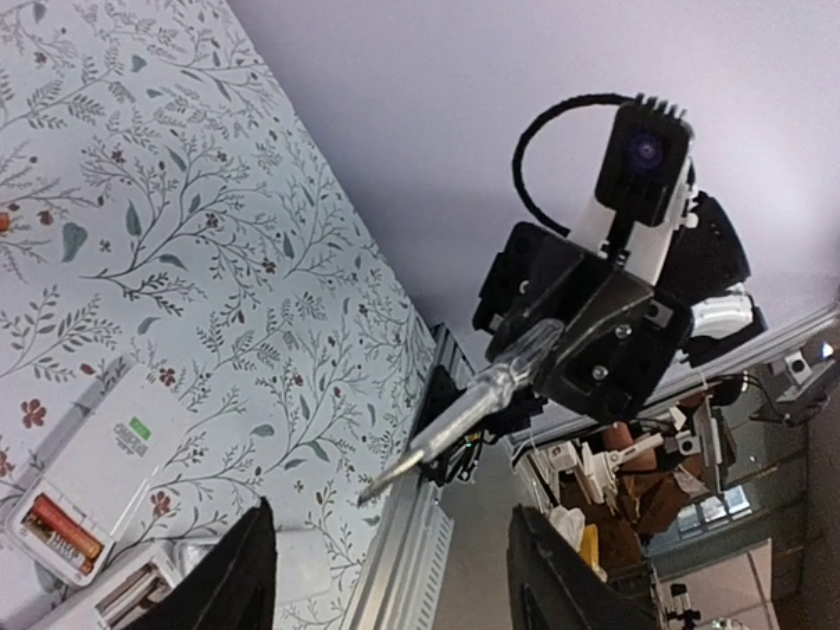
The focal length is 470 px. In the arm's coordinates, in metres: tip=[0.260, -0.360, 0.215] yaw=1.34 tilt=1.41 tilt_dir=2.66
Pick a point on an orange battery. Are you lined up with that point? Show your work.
Orange battery: at (45, 508)
Where the gripper would land, going straight down: (61, 559)
Offset right in the image: about -0.016 m
Offset up in the image: about 0.021 m
Image right, in the arm's axes = (cos(yaw), sin(yaw)) = (cos(1.34), sin(1.34)) = (0.229, 0.973)
Image up, in the arm's axes = (-sin(yaw), cos(yaw)) = (-0.973, 0.229)
Move = offset right * image right + offset up * image up = -0.016 * (0.229, 0.973) + 0.021 * (-0.973, 0.229) = (-0.024, -0.011) m
Target = tip + move = (0.260, -0.360) + (-0.024, -0.011) = (0.236, -0.371) m
Length of the move = sqrt((-0.024)^2 + (-0.011)^2) = 0.026 m
Lined up (within 0.02 m)? 0.026 >= 0.02, so no
